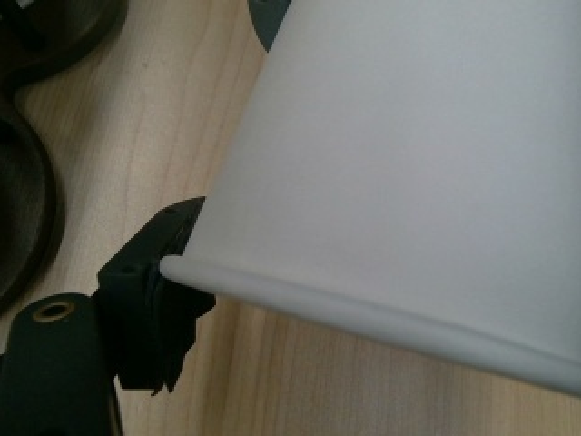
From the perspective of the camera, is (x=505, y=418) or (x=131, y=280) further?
(x=505, y=418)

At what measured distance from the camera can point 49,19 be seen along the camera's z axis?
156 millimetres

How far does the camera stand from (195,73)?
0.572 feet

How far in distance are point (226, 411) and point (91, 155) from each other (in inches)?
4.35

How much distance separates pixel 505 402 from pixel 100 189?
18.9cm

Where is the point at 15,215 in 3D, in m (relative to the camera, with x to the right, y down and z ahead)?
(-0.093, -0.001, 0.138)

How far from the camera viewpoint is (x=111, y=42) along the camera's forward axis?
17.1cm

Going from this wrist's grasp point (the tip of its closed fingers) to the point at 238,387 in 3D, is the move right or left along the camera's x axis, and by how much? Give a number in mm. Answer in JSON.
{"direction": "left", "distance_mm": 34}

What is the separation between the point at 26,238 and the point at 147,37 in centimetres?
9.8

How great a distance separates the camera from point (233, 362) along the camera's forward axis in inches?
5.87

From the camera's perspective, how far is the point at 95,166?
0.157 meters

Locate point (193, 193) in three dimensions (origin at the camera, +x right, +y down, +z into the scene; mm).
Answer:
(-39, -10, 162)

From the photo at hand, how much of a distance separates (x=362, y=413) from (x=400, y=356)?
0.089 feet

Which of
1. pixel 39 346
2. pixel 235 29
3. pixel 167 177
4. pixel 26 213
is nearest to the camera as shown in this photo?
pixel 39 346

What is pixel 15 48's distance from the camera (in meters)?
0.150

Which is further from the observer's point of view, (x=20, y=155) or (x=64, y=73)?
(x=64, y=73)

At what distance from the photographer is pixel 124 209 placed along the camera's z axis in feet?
0.509

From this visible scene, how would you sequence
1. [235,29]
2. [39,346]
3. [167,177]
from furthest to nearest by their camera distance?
[235,29], [167,177], [39,346]

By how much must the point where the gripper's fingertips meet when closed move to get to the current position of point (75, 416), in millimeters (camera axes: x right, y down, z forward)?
(-40, 16, -66)

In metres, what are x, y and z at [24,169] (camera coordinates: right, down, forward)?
(-0.093, -0.017, 0.142)

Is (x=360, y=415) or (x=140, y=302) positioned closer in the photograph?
(x=140, y=302)

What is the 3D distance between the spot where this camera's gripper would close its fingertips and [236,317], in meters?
0.062

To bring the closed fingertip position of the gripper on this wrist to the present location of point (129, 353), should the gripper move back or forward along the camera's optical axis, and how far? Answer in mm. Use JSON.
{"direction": "back", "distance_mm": 44}

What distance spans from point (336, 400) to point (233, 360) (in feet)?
0.142

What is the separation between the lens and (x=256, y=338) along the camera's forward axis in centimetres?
15.3

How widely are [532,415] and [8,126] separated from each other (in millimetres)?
237

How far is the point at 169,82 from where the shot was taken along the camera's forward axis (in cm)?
17.1
